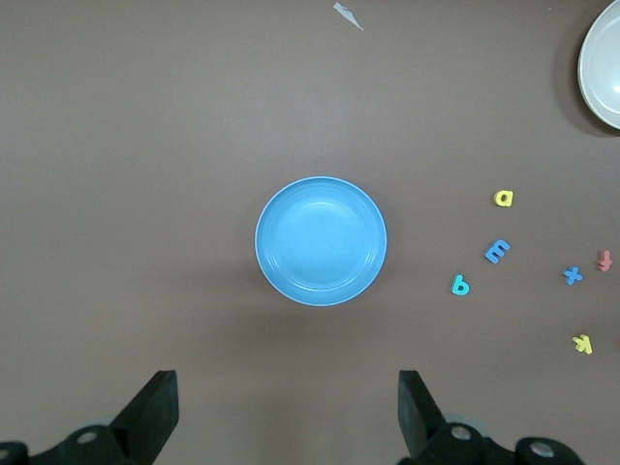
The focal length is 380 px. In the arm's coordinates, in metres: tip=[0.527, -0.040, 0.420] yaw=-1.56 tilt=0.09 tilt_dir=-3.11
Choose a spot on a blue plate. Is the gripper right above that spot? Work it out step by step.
Blue plate: pixel (322, 236)
Spot straight below the gripper: (305, 229)
Error right in the image ≈ 0.025 m
Error up in the image ≈ -0.012 m
Image right, in the arm's axes = (cos(yaw), sin(yaw)) = (cos(-1.56), sin(-1.56)) = (0.011, -1.000)
Image up, in the arm's axes = (-sin(yaw), cos(yaw)) = (1.000, 0.011)
Move = error right × image right + error up × image up = 0.025 × (0.011, -1.000) + (-0.012) × (1.000, 0.011) = (-0.012, -0.025) m
New position = tip + move = (0.527, -0.040) + (-0.012, -0.025) = (0.515, -0.065) m
Length of the move = √((-0.012)² + (-0.025)²) = 0.028 m
Lined up (within 0.02 m)? 0.028 ≥ 0.02, so no
